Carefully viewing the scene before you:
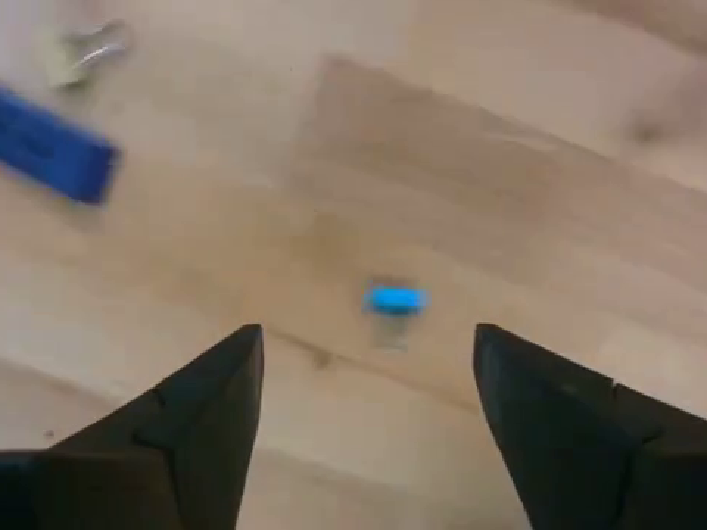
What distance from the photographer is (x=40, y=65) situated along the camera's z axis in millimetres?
128

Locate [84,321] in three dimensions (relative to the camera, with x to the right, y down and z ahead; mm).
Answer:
(-87, 18, 153)

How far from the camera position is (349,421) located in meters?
0.160

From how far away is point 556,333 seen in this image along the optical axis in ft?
0.484

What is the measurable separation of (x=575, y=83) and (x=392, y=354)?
91 mm

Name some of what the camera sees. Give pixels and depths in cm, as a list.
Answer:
- tiny bright-blue clip (395, 301): 14.5 cm

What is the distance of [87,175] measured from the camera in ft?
0.431

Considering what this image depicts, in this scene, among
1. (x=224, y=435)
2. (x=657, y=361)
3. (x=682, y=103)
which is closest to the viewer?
(x=224, y=435)

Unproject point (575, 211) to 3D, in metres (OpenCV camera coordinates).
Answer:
(0.061, -0.015, 0.136)

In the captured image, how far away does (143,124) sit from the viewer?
5.21 inches

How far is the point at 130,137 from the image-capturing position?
13.4 cm

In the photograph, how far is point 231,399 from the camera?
0.253 ft

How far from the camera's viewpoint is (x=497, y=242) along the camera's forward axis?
0.139 m

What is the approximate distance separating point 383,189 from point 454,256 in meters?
0.028

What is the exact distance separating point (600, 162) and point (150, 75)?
0.402ft

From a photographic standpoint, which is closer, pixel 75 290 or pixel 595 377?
pixel 595 377

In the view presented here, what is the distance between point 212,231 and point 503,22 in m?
0.096

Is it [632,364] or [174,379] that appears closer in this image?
[174,379]
